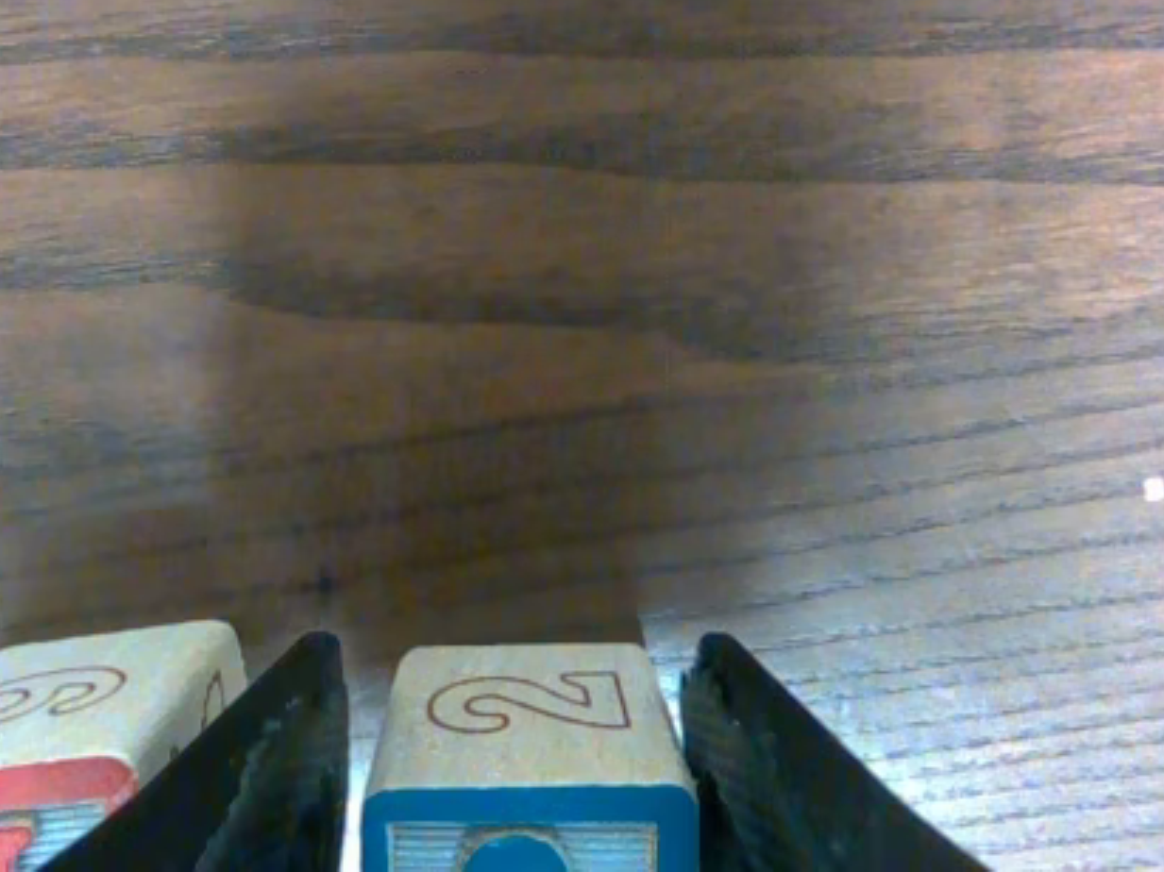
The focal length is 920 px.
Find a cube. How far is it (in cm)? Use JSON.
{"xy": [531, 777], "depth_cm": 7.7}
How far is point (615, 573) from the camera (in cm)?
10.8
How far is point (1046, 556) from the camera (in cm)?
10.8
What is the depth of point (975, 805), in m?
0.111
